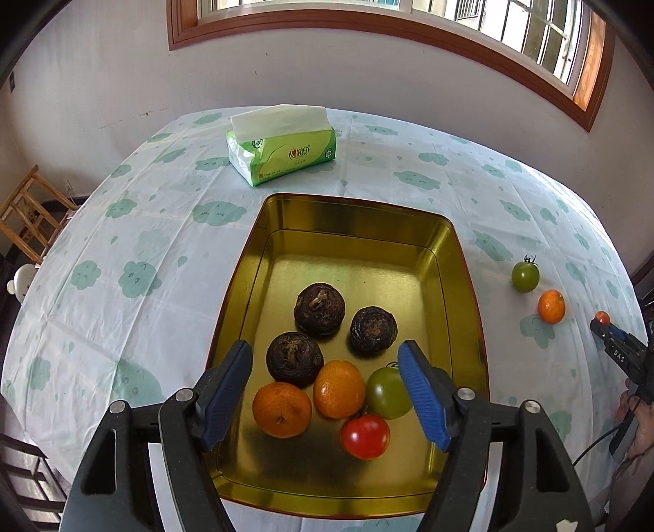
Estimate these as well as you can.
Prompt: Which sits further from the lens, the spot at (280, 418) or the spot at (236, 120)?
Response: The spot at (236, 120)

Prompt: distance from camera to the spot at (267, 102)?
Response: Roughly 66.5 centimeters

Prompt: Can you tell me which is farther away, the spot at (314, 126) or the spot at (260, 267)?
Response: The spot at (314, 126)

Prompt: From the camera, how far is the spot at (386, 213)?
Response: Roughly 22.3 centimeters

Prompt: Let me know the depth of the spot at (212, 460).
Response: Roughly 12.3 centimeters

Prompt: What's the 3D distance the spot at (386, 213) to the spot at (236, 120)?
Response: Roughly 21.0 centimeters

